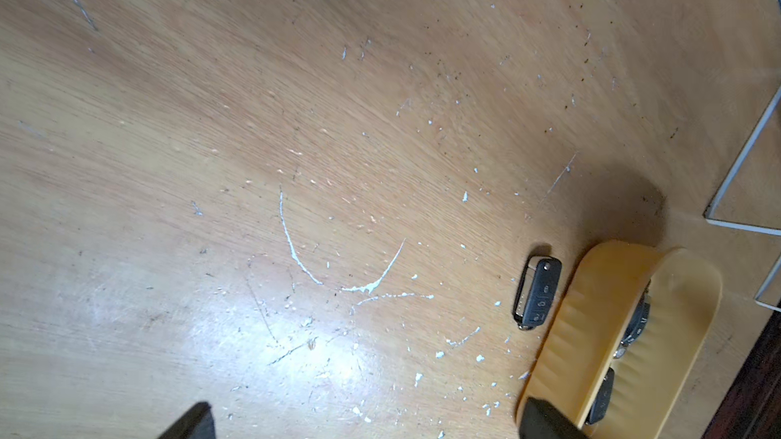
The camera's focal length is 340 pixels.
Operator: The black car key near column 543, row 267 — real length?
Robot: About 6.8 centimeters
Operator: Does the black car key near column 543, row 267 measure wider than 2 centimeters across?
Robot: Yes
